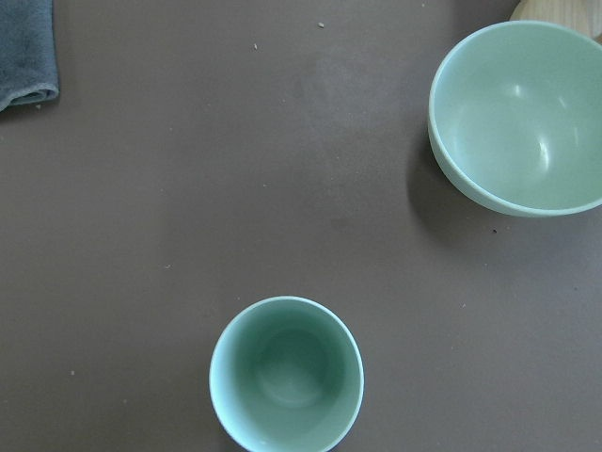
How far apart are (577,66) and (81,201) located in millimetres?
364

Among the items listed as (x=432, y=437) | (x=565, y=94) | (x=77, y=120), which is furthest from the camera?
(x=77, y=120)

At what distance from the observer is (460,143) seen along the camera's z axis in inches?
12.68

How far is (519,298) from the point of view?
0.299 meters

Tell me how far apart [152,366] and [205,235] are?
9.6 centimetres

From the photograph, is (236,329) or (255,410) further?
(255,410)

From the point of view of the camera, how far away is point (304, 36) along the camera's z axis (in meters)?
0.355

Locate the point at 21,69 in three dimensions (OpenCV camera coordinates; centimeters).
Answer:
(-22.1, -12.2, 34.0)

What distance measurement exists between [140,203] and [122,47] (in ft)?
0.450

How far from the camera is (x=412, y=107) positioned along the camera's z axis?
0.337m

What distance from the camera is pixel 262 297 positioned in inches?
12.03

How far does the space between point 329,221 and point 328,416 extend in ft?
0.432

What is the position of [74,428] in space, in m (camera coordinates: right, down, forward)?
(-0.151, 0.135, 0.287)

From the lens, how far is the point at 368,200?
32.0cm

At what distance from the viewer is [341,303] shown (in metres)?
0.303

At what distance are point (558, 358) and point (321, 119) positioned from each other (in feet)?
0.775

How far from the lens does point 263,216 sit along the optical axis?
31.9 centimetres

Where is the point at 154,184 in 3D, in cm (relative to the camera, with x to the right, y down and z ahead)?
(-11.1, -3.1, 32.8)

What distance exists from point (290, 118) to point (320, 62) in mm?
54

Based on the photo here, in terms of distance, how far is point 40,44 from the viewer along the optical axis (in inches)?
13.71

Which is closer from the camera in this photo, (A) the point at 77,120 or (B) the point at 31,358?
(B) the point at 31,358

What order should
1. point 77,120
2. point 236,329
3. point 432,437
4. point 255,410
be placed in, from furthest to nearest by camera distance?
point 77,120 > point 432,437 > point 255,410 > point 236,329

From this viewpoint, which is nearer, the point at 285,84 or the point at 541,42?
the point at 541,42
